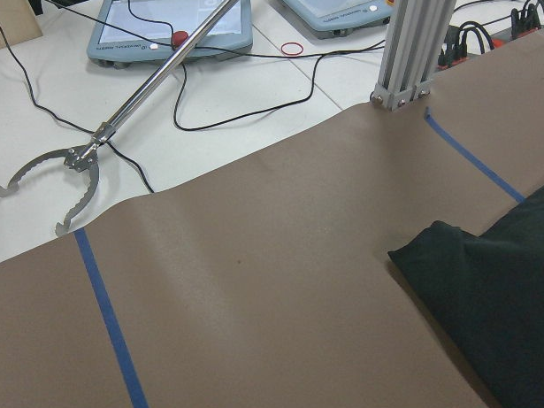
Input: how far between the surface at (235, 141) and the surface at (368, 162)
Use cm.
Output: 24.7 cm.
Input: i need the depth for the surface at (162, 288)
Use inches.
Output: 14.4 in.
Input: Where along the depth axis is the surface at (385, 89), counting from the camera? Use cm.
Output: 47.9 cm.
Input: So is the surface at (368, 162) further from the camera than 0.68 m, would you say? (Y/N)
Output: N.
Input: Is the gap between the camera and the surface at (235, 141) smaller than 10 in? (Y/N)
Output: N.
